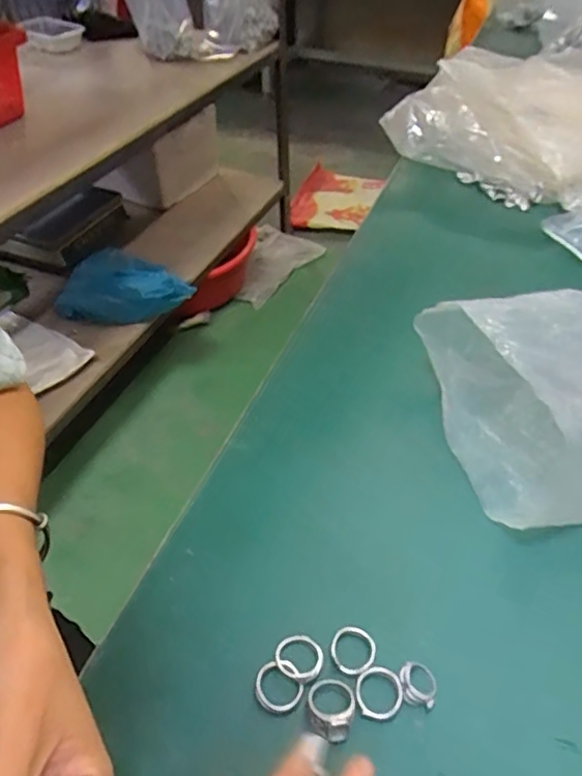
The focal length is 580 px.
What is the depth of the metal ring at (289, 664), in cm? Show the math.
Endpoints: (274, 659), (323, 659)
True size ≈ 2.4 cm
Size in pixels = 323 - 274 = 49 px
Depth = focal length · true size / size in pixels = 580 · 2.4 / 49 = 28.4 cm
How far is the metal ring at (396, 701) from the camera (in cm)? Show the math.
Endpoints: (378, 666), (378, 722)
True size ≈ 2.6 cm
Size in pixels = 722 - 666 = 56 px
Depth = focal length · true size / size in pixels = 580 · 2.6 / 56 = 26.9 cm
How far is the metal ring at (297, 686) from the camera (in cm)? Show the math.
Endpoints: (256, 675), (296, 707)
True size ≈ 2.4 cm
Size in pixels = √((296 - 256)² + (707 - 675)²) = 51 px
Depth = focal length · true size / size in pixels = 580 · 2.4 / 51 = 27.3 cm
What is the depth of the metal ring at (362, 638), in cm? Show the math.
Endpoints: (352, 626), (353, 677)
True size ≈ 2.5 cm
Size in pixels = √((353 - 352)² + (677 - 626)²) = 51 px
Depth = focal length · true size / size in pixels = 580 · 2.5 / 51 = 28.4 cm
